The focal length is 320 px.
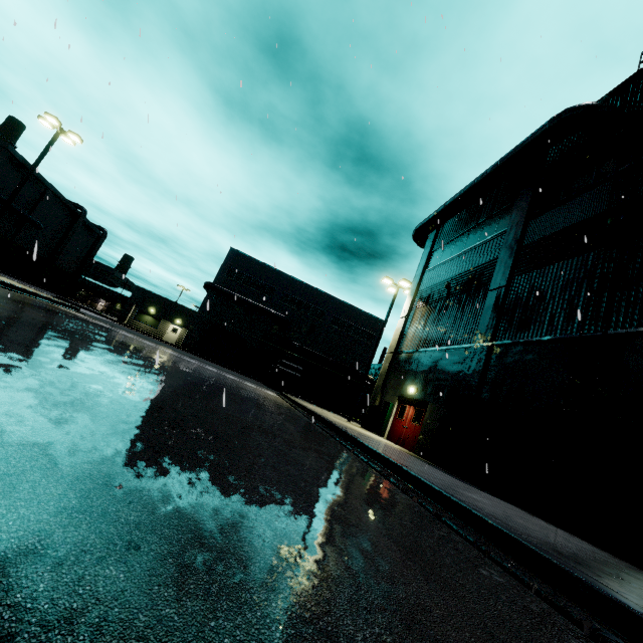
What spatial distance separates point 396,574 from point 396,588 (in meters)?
0.21

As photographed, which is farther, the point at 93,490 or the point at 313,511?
the point at 313,511

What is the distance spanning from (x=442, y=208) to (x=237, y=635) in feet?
69.2

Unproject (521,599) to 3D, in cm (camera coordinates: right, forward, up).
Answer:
(165, 264, -228)

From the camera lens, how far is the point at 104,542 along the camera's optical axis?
131cm

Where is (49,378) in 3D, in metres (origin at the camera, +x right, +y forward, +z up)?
(-2.82, 3.34, -0.59)

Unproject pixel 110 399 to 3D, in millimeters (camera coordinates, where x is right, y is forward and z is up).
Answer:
(-2301, 3498, -847)

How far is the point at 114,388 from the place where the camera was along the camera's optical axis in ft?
13.4

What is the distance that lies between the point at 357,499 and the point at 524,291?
450 inches

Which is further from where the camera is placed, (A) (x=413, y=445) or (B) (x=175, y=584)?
(A) (x=413, y=445)

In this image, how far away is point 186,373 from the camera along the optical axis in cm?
1043

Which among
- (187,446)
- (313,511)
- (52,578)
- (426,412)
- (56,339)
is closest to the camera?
(52,578)

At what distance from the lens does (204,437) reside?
3547mm

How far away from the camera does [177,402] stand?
16.1ft

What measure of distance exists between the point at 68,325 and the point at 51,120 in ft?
57.2

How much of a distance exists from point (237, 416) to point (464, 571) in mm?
4273

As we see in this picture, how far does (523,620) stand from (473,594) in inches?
13.3

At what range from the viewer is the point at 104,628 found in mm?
958

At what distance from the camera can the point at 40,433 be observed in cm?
203

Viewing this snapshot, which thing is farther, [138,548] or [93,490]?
[93,490]

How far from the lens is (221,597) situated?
1.28 meters

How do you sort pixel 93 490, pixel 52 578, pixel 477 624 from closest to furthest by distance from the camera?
1. pixel 52 578
2. pixel 93 490
3. pixel 477 624

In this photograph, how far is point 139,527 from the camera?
4.91ft
